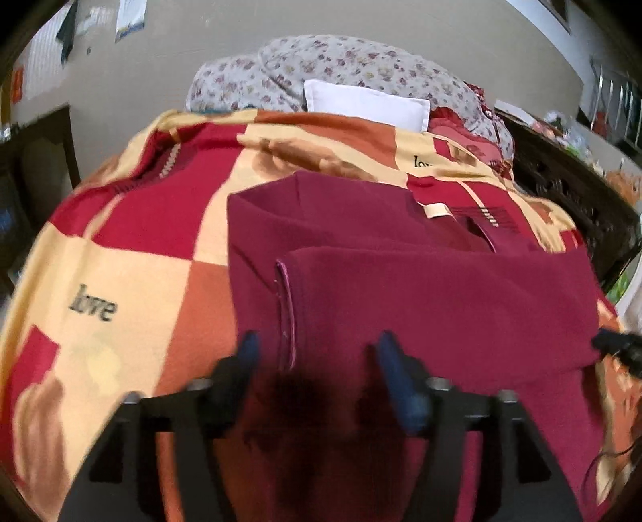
When you look at this picture and think about how far things are from the camera, which would you say is nearer, pixel (457, 180) or the maroon garment at (421, 289)?
=> maroon garment at (421, 289)
Let me know the depth of the pale neck label at (437, 211). Use millimetres. Just the number.
=> 232
Are the camera and the white pillow at (365, 102) separated by more than 390 millimetres? Answer yes or no.
=> yes
How far is the white pillow at (365, 102) located from the pale neck label at (437, 211)? Use millimetres. Just the number.
=> 573
If I'm looking through this camera, how far away is pixel (231, 181)? Use millimetres. Just the number.
=> 219
Seen from the camera, which is farther off, pixel (415, 98) or pixel (291, 306)?
=> pixel (415, 98)
